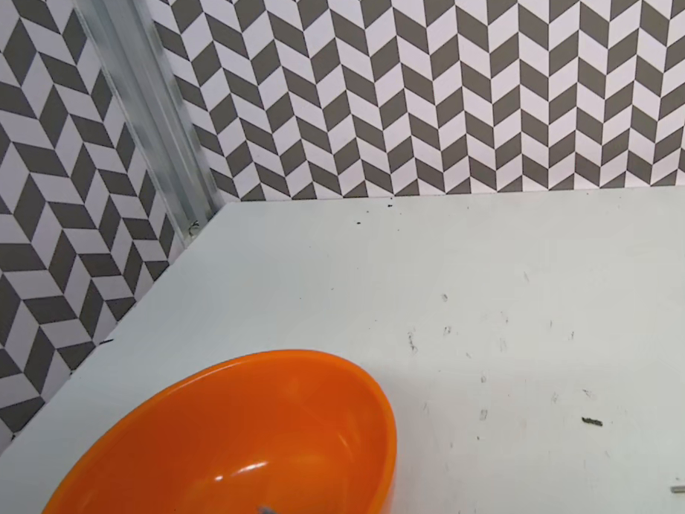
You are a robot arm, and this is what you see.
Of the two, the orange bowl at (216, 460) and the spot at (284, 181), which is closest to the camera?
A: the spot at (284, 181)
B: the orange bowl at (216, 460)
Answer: B
